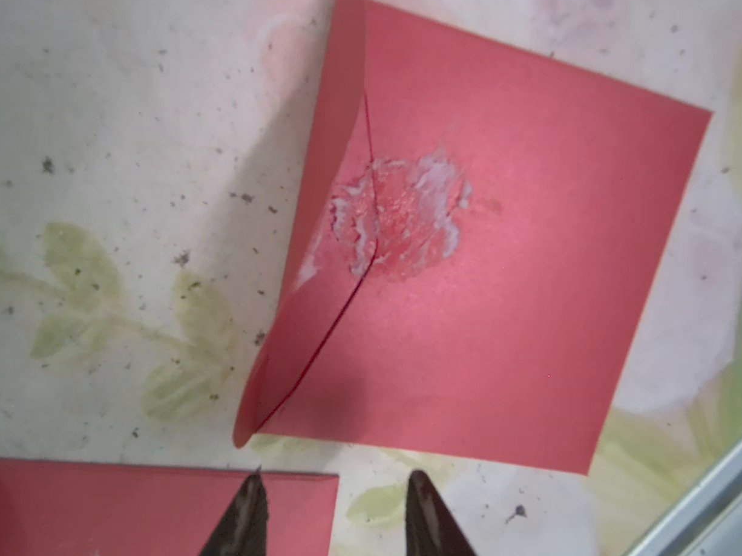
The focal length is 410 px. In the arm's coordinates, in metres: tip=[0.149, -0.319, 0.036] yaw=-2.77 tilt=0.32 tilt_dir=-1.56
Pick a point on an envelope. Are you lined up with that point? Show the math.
Envelope: pixel (495, 169)
Where the gripper would land: (326, 433)
Offset right in the picture ≈ 0.047 m
Offset up in the picture ≈ 0.071 m
Picture right, in the arm's axes = (cos(yaw), sin(yaw)) = (cos(-2.77), sin(-2.77)) = (-0.932, -0.363)
Picture up, in the arm's axes = (-sin(yaw), cos(yaw)) = (0.363, -0.932)
Move = offset right * picture right + offset up * picture up = 0.047 * (-0.932, -0.363) + 0.071 * (0.363, -0.932) = (-0.018, -0.083) m
Target = tip + move = (0.149, -0.319) + (-0.018, -0.083) = (0.131, -0.402) m
Length of the move = sqrt((-0.018)^2 + (-0.083)^2) = 0.085 m
Lined up (within 0.02 m)? 0.085 >= 0.02, so no
